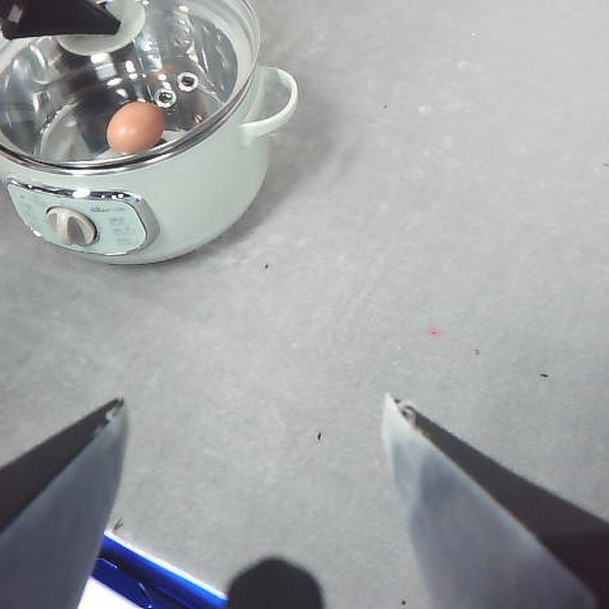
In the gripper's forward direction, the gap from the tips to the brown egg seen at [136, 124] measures 0.404m.
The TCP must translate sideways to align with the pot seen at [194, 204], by 0.057m to the left.
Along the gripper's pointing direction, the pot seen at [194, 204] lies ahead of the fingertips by 0.342m.
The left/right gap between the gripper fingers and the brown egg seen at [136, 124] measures 0.112m to the left.
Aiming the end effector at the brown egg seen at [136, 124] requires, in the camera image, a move up.
